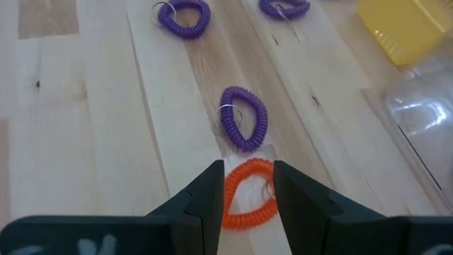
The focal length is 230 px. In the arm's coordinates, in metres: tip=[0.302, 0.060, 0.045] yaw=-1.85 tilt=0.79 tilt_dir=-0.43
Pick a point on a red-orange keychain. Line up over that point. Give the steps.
Red-orange keychain: at (249, 193)
Where the gripper would land: (230, 187)
Gap right in the image ≈ 0.015 m
Gap up in the image ≈ -0.002 m
Image right, in the arm's axes = (cos(yaw), sin(yaw)) = (cos(-1.85), sin(-1.85)) = (-0.276, -0.961)
Image up, in the arm's axes = (-sin(yaw), cos(yaw)) = (0.961, -0.276)
Move = gap right × image right + gap up × image up = 0.015 × (-0.276, -0.961) + (-0.002) × (0.961, -0.276) = (-0.006, -0.014) m
Goal = tip + move = (0.302, 0.060) + (-0.006, -0.014) = (0.296, 0.046) m
Distance to move = √((-0.006)² + (-0.014)²) = 0.015 m
Already lined up (within 0.02 m)? 0.015 < 0.02, so yes
